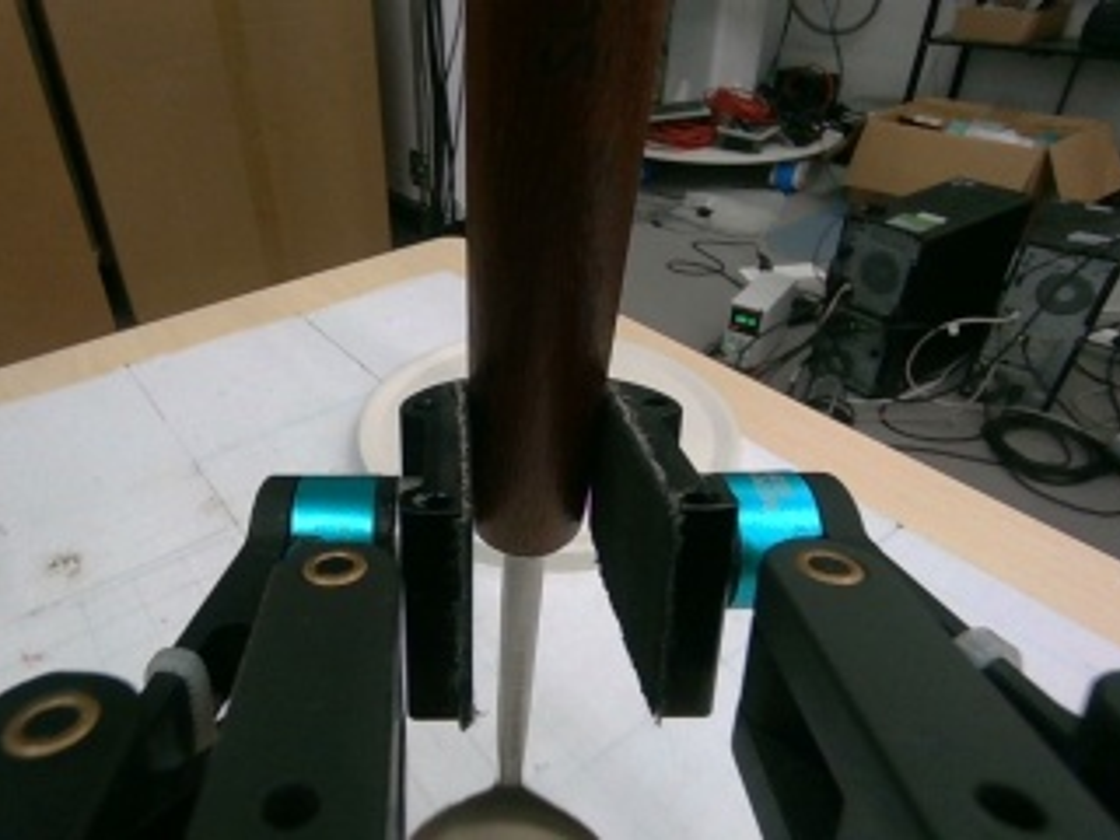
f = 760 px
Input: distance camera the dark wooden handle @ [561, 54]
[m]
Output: 0.071 meters.
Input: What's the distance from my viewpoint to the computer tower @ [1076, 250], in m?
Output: 1.345 meters.
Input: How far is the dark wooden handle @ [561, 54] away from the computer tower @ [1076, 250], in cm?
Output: 170.2 centimeters.
